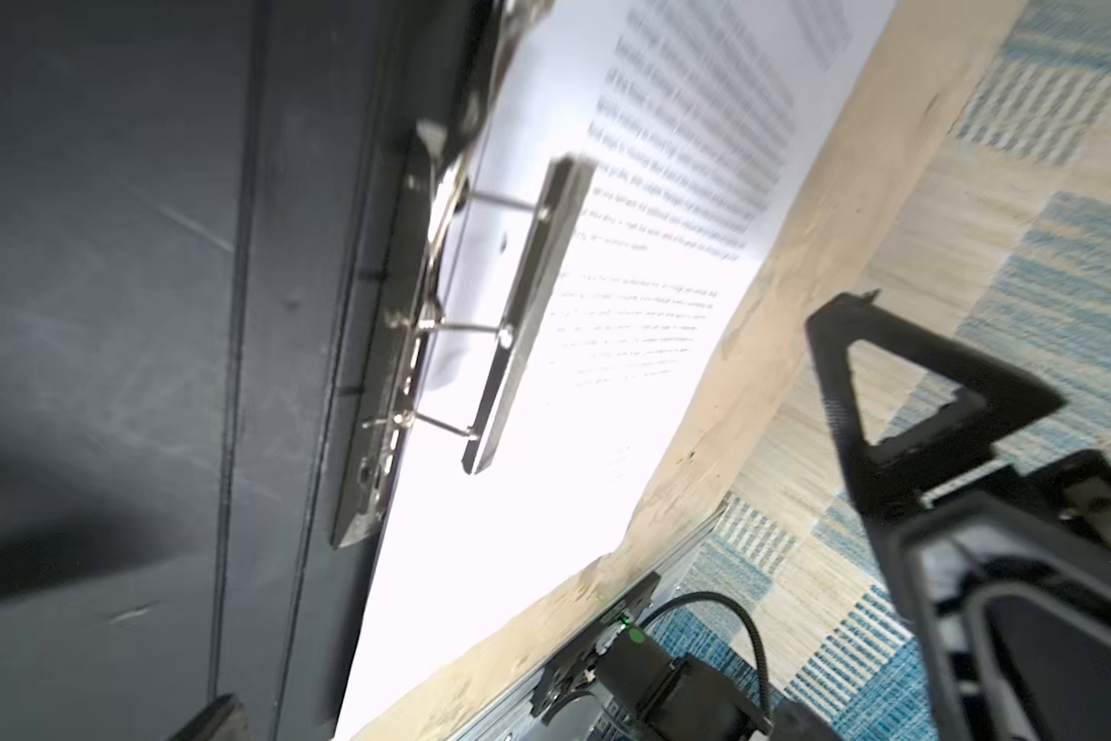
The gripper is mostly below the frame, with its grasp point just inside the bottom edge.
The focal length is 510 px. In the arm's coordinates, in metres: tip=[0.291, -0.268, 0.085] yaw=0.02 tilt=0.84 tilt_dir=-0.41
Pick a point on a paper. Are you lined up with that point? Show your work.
Paper: pixel (689, 88)
Where the gripper would land, going straight down: (323, 511)
Offset right in the picture ≈ 0.132 m
Offset up in the picture ≈ 0.066 m
Picture right, in the arm's axes = (cos(yaw), sin(yaw)) = (cos(0.02), sin(0.02)) = (1.000, 0.020)
Picture up, in the arm's axes = (-sin(yaw), cos(yaw)) = (-0.020, 1.000)
Move = offset right × picture right + offset up × picture up = 0.132 × (1.000, 0.020) + 0.066 × (-0.020, 1.000) = (0.131, 0.069) m
Target = tip + move = (0.291, -0.268) + (0.131, 0.069) = (0.422, -0.199) m
Length of the move = √(0.131² + 0.069²) = 0.148 m
Lined up (within 0.02 m)? 0.148 ≥ 0.02, so no
